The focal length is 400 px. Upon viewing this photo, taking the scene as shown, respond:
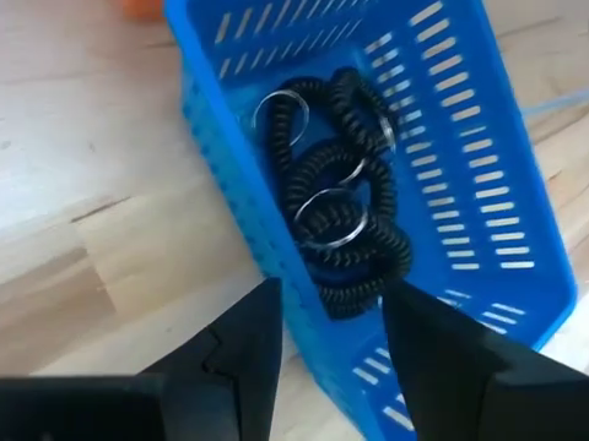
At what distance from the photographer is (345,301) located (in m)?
0.151

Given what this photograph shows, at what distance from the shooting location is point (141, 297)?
13.7 centimetres

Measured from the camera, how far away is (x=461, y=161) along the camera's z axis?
17.1 centimetres

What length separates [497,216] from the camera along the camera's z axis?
17.0cm

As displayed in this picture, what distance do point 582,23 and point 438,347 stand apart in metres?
0.331

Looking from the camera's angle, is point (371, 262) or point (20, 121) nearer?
point (20, 121)

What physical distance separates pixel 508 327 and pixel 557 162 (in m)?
0.161

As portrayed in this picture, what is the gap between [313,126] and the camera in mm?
165

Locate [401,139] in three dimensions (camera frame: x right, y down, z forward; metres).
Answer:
(0.051, -0.038, 0.186)

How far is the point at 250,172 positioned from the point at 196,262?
6.1cm

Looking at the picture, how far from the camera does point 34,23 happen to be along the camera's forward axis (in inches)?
4.98

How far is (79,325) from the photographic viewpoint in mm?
128

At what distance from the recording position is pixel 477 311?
17.4 centimetres

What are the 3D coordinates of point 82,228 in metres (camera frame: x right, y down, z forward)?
(-0.069, 0.003, 0.130)

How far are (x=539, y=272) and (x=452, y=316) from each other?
114 millimetres

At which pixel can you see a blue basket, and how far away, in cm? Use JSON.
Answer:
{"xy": [496, 184], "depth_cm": 16.4}

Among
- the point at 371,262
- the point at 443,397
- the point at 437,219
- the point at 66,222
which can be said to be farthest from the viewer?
the point at 437,219
